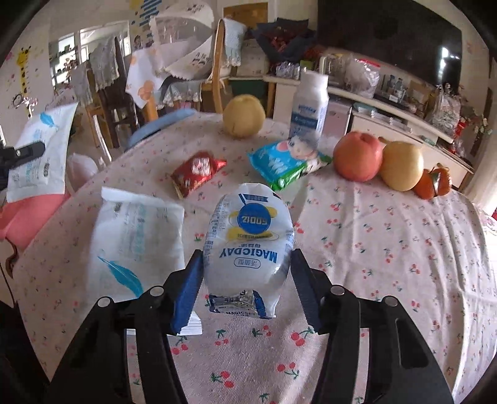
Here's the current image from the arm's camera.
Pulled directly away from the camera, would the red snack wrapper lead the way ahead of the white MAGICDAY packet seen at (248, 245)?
yes
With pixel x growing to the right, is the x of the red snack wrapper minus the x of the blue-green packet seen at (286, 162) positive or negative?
negative
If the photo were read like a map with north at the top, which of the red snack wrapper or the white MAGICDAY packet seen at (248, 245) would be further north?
the red snack wrapper
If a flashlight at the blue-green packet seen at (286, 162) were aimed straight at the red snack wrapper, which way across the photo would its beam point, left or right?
left
